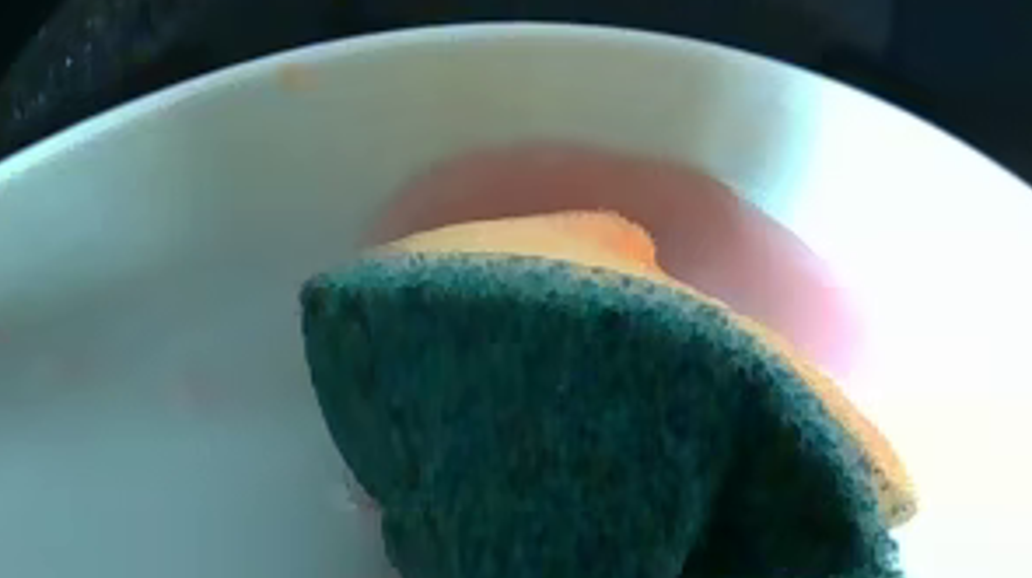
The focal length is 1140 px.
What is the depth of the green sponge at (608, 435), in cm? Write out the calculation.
Actual size ≈ 3.3 cm
Opposite edges: (394, 563), (767, 341)
Size in pixels = √((767 − 394)² + (563 − 341)²) = 434 px
Depth = focal length × actual size / size in pixels = 1140 × 3.3 / 434 = 8.7 cm
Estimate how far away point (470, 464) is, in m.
0.08
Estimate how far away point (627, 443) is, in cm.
8.3
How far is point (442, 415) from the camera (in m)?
0.09
